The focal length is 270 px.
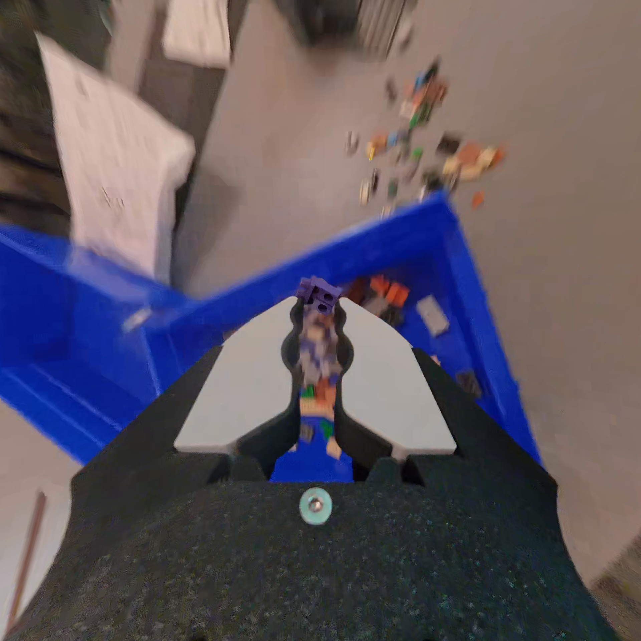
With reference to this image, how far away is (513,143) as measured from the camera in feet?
0.760

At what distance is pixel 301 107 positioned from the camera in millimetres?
289

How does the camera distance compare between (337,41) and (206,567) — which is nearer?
(206,567)

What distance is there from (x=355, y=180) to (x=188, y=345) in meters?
0.249

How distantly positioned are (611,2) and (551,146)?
10.2 cm

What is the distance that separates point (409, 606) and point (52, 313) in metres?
0.581

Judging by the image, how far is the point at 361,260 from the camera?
23.6cm

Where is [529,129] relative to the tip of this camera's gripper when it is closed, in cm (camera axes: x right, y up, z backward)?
(17.8, 15.2, -8.3)

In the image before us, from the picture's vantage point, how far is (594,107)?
212 mm

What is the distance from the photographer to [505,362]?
0.205 meters

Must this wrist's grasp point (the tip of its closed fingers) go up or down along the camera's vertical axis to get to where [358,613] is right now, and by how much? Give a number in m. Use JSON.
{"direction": "down", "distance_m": 0.050}

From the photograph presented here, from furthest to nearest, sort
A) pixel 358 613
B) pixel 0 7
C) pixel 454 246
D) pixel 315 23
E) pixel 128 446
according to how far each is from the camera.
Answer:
1. pixel 0 7
2. pixel 315 23
3. pixel 454 246
4. pixel 128 446
5. pixel 358 613

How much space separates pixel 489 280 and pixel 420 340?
0.269ft

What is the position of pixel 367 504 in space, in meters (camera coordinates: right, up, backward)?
(0.009, -0.034, -0.049)

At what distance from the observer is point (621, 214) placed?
213 millimetres

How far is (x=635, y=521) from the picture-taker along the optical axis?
225 mm

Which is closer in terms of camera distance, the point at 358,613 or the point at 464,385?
the point at 358,613

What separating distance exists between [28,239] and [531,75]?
1.822ft

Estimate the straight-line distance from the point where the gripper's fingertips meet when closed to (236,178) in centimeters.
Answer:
26.1

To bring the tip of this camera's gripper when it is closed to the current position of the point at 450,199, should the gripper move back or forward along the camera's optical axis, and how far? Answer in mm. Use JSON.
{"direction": "forward", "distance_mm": 108}

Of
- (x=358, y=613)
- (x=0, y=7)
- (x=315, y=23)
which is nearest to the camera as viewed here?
(x=358, y=613)

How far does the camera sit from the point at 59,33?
1.344 metres

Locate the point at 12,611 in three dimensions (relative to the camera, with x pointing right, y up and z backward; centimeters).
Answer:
(-55.9, -52.7, -48.8)

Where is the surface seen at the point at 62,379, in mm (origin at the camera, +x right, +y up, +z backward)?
(-385, -88, -401)

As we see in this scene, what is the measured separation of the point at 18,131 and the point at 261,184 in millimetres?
2256

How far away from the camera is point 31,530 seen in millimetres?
443

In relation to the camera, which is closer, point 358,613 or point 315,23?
point 358,613
